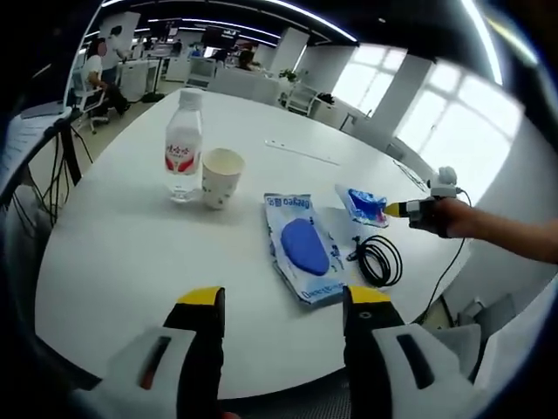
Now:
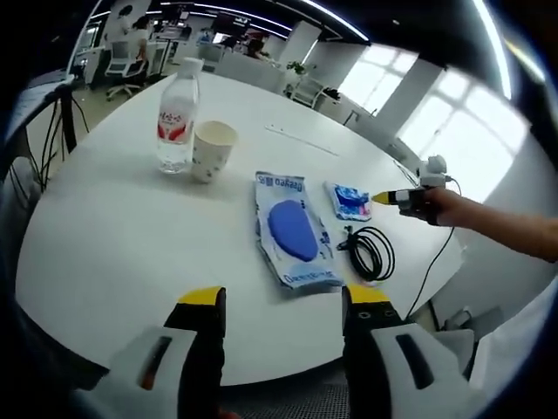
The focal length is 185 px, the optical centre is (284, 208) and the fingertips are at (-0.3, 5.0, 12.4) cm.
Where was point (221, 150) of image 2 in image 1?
[231, 179]
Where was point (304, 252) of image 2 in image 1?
[317, 267]
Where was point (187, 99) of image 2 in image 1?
[192, 130]
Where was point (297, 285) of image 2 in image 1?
[315, 300]
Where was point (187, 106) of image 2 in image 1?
[192, 137]
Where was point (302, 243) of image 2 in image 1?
[314, 259]
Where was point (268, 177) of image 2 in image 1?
[277, 198]
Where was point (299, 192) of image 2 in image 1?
[307, 209]
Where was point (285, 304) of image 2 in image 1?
[302, 318]
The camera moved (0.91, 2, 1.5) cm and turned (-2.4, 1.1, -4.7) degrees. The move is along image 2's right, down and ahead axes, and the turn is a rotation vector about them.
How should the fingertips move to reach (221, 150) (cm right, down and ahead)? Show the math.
Match in image 1: (231, 179)
Lens distortion: too large to triangulate
Estimated depth ≈ 22.9 cm
Right of the camera ≈ -8.4 cm
Down from the camera ≈ -7.7 cm
Offset = (right, down, depth) - fingertips = (-8.4, -7.7, 22.9) - (-0.3, 5.0, 12.4) = (-8.1, -12.7, 10.5) cm
Between the fingers? no
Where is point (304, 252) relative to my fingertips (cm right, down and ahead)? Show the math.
Match in image 1: (317, 267)
Lens distortion: too large to triangulate
Estimated depth ≈ 25.8 cm
Right of the camera ≈ 2.8 cm
Down from the camera ≈ 6.3 cm
Offset = (right, down, depth) - fingertips = (2.8, 6.3, 25.8) - (-0.3, 5.0, 12.4) = (3.1, 1.3, 13.4) cm
Between the fingers? no
